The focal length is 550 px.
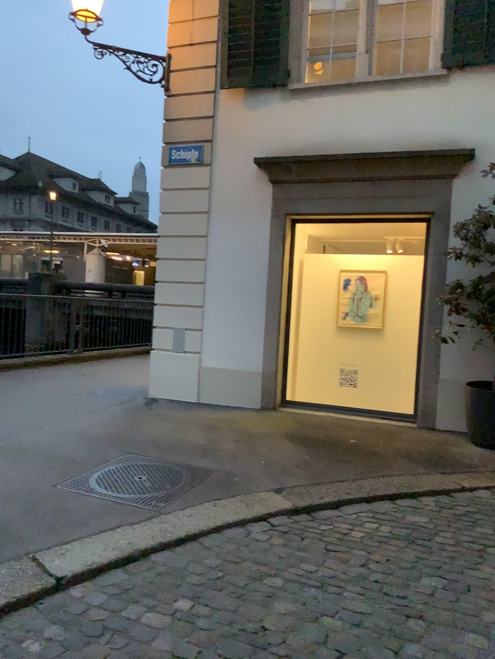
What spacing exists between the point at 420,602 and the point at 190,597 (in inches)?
40.0

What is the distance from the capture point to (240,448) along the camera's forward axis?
4590 millimetres

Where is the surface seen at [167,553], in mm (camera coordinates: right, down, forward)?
(-407, 1193, 2816)

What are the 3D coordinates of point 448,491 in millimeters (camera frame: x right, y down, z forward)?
(1423, 1194, 3848)

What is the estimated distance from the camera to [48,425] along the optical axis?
4.86 metres

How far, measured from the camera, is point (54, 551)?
276 cm

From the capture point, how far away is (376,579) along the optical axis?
8.55 ft

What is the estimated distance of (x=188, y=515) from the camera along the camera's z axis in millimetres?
3248

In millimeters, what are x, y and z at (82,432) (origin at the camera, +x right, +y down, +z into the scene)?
(-1417, 954, 4723)

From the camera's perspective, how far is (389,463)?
4.34m

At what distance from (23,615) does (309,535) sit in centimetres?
150

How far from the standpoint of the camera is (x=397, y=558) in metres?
2.82

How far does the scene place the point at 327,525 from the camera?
3211 millimetres

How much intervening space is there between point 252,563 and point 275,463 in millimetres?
1515

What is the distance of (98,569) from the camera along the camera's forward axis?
2.64 metres
